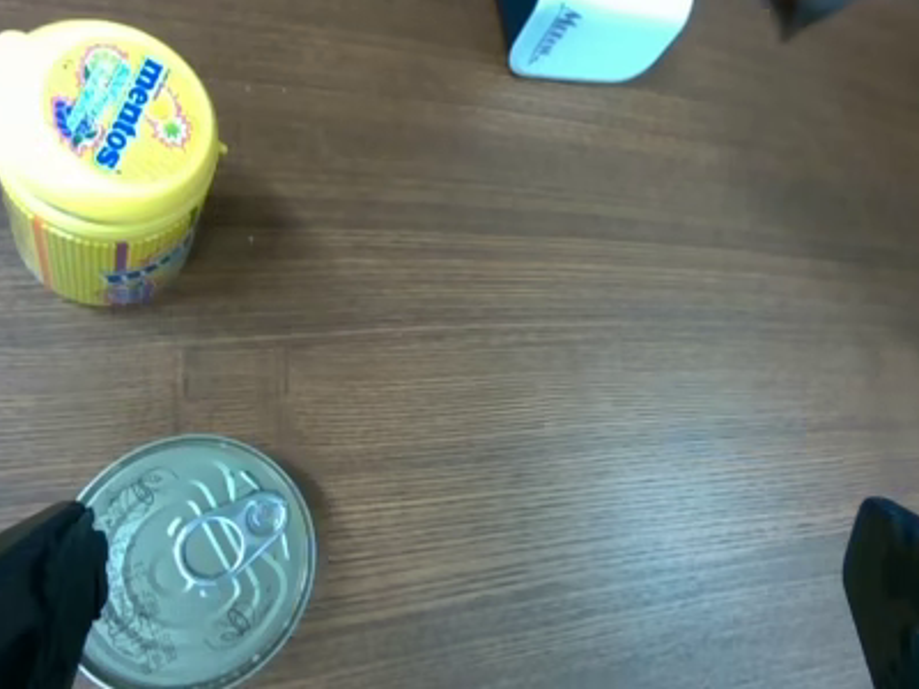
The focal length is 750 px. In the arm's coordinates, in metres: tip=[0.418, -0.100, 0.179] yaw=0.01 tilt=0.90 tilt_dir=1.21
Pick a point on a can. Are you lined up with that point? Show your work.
Can: pixel (191, 566)
Going straight down, the gripper lands at: (258, 548)
Error right in the picture ≈ -0.019 m
Error up in the picture ≈ -0.005 m
Picture right, in the arm's axes = (cos(yaw), sin(yaw)) = (cos(0.01), sin(0.01)) = (1.000, 0.010)
Picture up, in the arm's axes = (-sin(yaw), cos(yaw)) = (-0.010, 1.000)
Move = error right · picture right + error up · picture up = -0.019 · (1.000, 0.010) + (-0.005) · (-0.010, 1.000) = (-0.019, -0.005) m
Target = tip + move = (0.418, -0.100) + (-0.019, -0.005) = (0.399, -0.105) m
Length of the move = √((-0.019)² + (-0.005)²) = 0.01965 m
Lined up (within 0.02 m)? 0.01965 < 0.02, so yes
